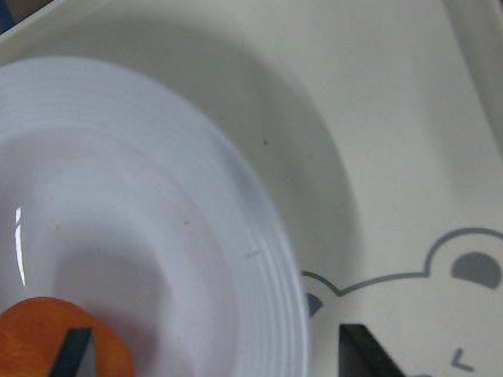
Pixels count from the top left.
The plate at x=70, y=180 is positioned to the gripper's left.
The vertical component of the plate at x=70, y=180's offset from the gripper axis, in the wrist image, is three centimetres up.
From the lens, the plate at x=70, y=180 is about twenty-seven centimetres away.
